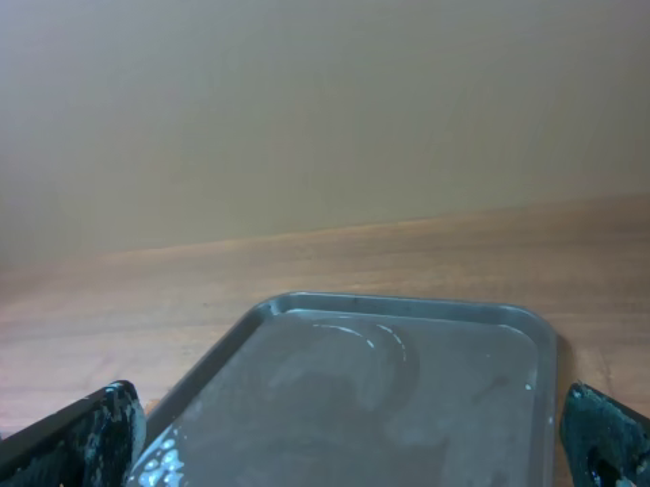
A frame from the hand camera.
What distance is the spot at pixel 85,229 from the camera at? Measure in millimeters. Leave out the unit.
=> 795
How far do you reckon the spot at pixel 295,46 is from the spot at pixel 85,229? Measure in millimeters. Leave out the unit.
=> 503
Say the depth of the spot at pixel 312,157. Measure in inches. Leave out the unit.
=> 24.6
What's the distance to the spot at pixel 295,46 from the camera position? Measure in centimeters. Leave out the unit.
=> 55.8
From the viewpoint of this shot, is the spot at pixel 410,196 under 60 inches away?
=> yes
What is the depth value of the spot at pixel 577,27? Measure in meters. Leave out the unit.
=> 0.472
